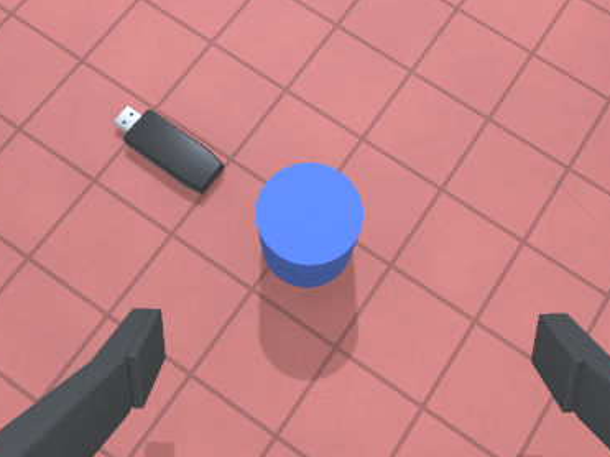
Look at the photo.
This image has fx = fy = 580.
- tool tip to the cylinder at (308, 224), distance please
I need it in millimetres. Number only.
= 32
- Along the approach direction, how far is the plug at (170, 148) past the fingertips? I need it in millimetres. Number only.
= 58
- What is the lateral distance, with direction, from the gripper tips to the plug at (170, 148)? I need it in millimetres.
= left: 56
